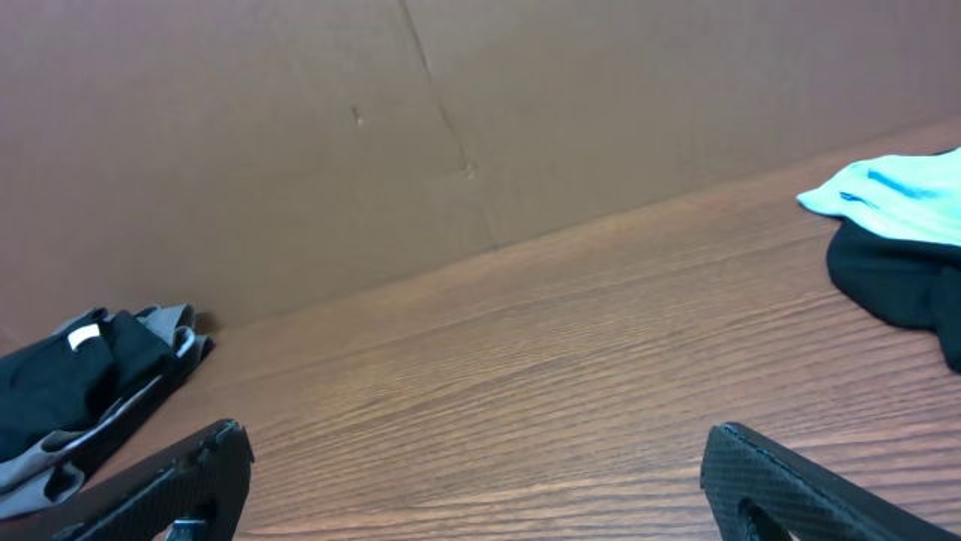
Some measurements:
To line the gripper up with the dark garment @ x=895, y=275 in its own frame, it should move 28.6 centimetres right and 7.0 centimetres down.
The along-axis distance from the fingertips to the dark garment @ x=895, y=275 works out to 22.9 centimetres.
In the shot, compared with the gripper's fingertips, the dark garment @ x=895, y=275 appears higher.
